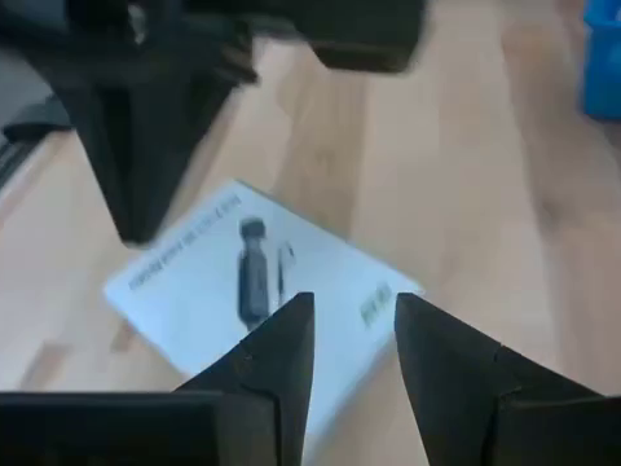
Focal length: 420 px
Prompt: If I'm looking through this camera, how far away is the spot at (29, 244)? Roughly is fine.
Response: Roughly 9 in.

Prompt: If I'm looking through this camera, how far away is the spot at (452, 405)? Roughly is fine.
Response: Roughly 3 in.

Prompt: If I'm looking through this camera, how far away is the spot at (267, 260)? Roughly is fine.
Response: Roughly 8 in.

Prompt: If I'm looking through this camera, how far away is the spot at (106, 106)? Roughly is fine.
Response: Roughly 6 in.

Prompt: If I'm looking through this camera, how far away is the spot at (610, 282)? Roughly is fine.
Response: Roughly 7 in.

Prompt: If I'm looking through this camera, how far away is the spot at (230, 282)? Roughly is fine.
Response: Roughly 8 in.

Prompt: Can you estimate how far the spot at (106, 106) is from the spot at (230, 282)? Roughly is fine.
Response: I get 3 in.

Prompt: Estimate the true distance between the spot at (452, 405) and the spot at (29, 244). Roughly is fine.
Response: Estimated: 10 in.

